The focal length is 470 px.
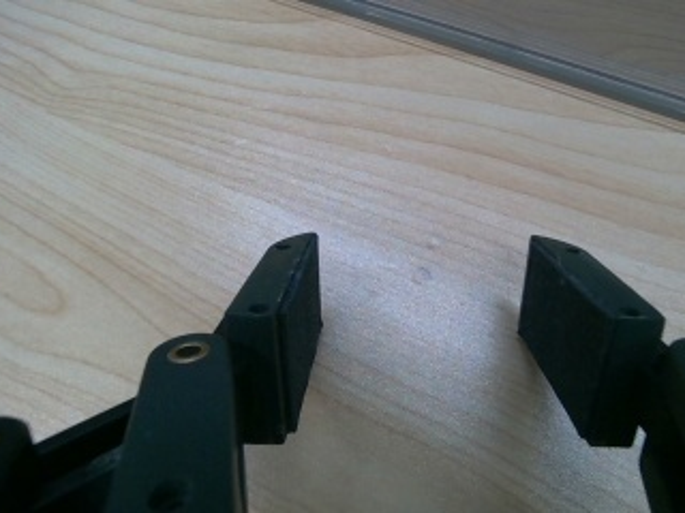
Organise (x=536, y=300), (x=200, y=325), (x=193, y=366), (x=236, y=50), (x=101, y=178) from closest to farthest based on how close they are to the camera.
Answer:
(x=193, y=366)
(x=536, y=300)
(x=200, y=325)
(x=101, y=178)
(x=236, y=50)

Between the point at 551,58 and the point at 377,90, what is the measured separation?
0.060 meters

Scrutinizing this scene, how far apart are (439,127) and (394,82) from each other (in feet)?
0.079

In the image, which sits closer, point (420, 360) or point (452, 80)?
point (420, 360)

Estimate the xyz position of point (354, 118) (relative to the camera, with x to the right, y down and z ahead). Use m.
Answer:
(0.004, -0.043, 0.145)

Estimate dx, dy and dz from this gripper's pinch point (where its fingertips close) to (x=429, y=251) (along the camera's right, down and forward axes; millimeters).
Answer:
(4, -8, 9)

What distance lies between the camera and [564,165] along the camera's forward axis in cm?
13.0

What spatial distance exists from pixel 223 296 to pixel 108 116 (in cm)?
7.7

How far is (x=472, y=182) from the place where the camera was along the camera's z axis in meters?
0.130

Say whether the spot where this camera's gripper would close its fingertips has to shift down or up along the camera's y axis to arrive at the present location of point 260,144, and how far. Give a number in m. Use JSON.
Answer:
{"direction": "up", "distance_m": 0.040}

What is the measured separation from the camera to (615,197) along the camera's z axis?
12.4cm

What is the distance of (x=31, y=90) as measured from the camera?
0.160 meters

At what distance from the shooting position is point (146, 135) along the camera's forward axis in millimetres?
146

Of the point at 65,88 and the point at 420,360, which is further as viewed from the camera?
the point at 65,88

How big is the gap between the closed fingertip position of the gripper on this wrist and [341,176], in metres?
0.042

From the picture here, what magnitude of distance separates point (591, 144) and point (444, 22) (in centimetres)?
7.0

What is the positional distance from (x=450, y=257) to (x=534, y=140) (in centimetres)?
4.9

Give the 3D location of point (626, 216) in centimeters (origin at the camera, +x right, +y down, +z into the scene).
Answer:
(7.8, -1.1, 12.1)

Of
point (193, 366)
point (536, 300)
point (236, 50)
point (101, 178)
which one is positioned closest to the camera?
point (193, 366)

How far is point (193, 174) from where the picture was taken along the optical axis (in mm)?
138

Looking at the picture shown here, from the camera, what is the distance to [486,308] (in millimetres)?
111

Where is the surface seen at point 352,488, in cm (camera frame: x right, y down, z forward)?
(0.2, 4.7, 9.5)

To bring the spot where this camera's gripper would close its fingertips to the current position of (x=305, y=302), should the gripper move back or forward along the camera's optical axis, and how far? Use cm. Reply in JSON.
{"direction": "back", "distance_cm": 2.6}

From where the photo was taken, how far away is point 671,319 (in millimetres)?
106

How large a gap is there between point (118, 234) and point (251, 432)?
0.079 metres

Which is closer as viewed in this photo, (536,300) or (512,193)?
(536,300)

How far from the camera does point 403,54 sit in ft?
0.517
